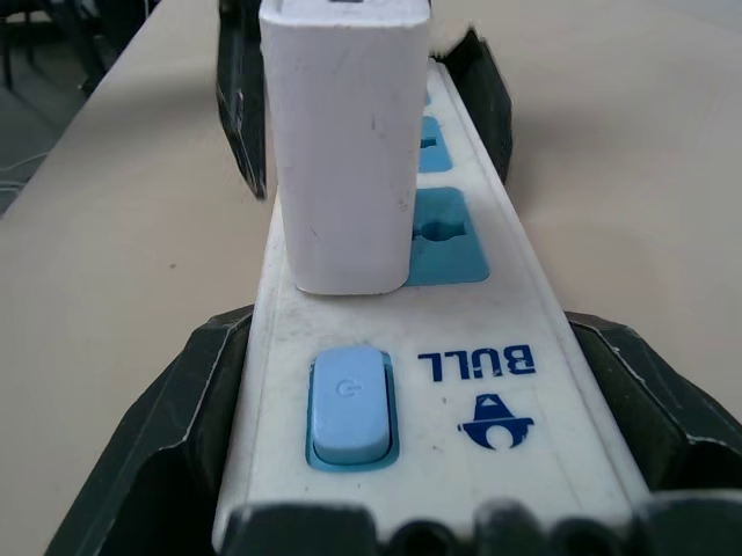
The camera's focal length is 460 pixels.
The length of the switch is what?
Best guess, 0.7 inches.
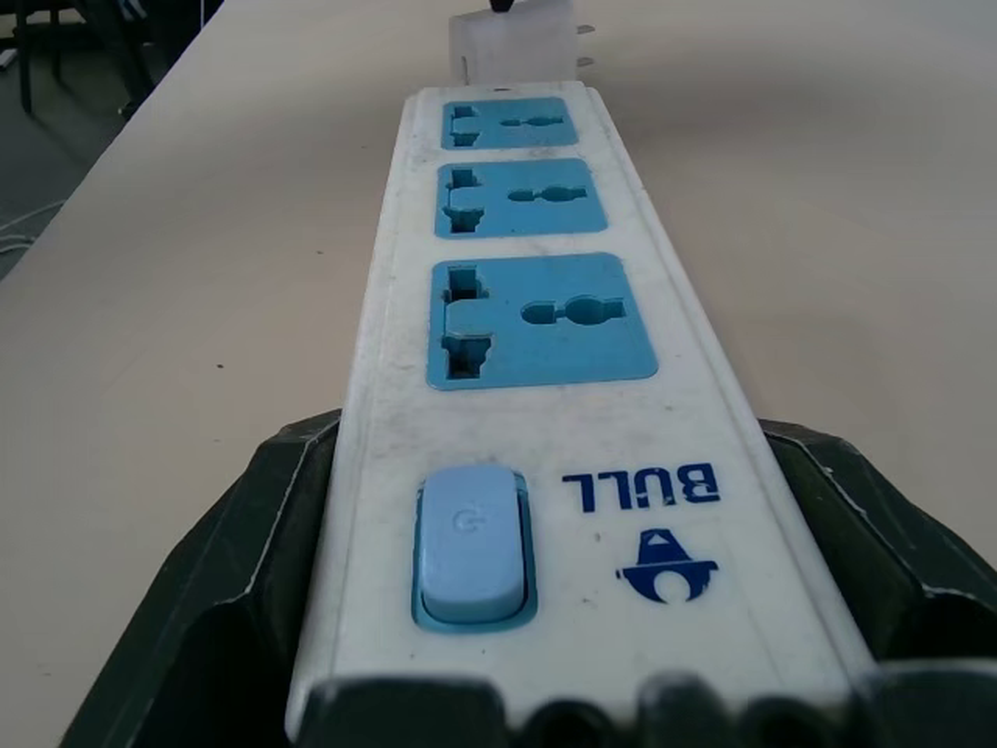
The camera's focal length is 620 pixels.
The length of the pale blue switch is what?
Best guess, 0.7 inches.
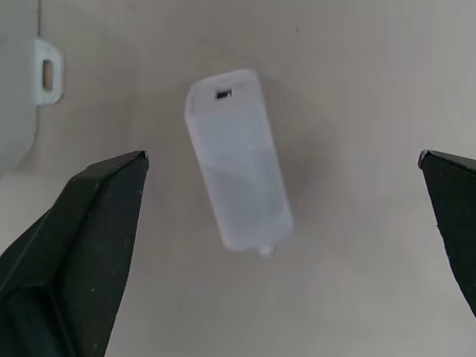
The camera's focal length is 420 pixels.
The length of the white charger is what?
Best guess, 2.2 inches.
